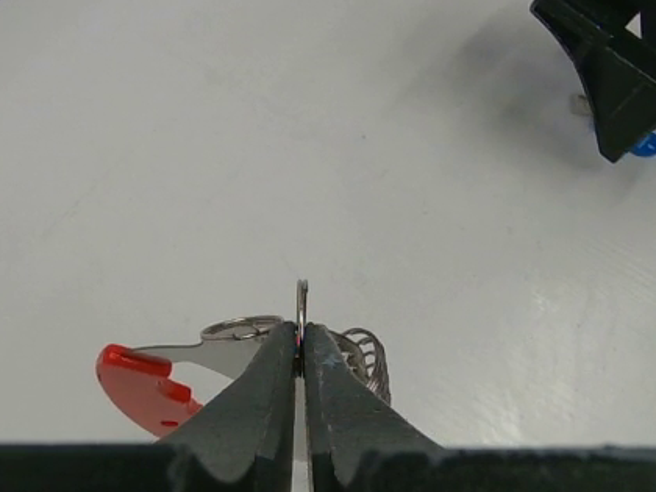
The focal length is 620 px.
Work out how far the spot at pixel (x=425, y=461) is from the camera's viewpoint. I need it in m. About 0.034 m
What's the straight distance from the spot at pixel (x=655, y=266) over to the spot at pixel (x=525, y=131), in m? About 0.128 m
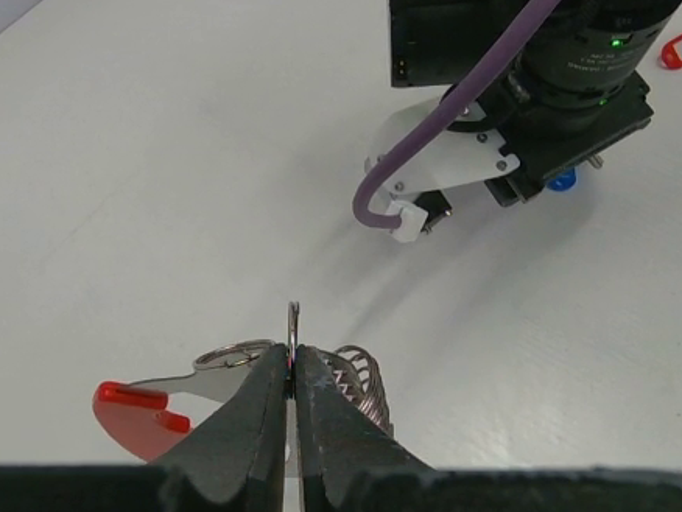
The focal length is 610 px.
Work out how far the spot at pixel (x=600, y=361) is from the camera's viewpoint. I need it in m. About 0.378 m
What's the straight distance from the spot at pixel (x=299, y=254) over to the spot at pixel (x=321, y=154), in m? About 0.090 m
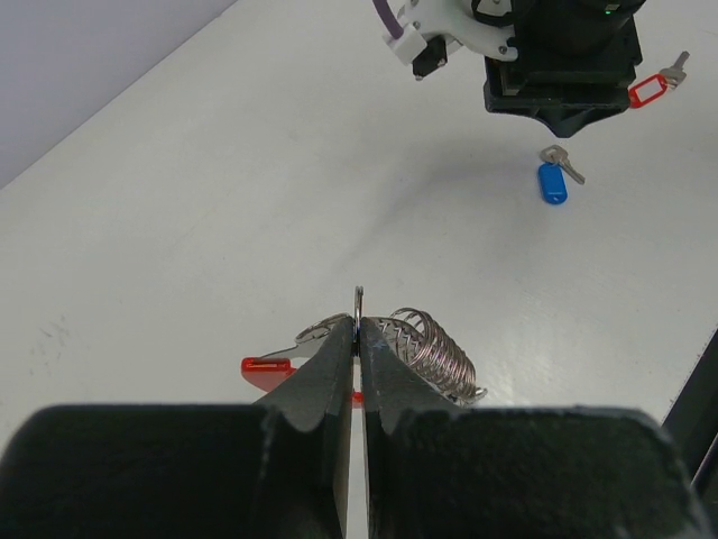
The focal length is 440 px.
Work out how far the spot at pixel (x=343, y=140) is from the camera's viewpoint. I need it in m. About 0.489 m
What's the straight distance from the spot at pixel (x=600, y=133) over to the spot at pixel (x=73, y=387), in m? About 0.570 m
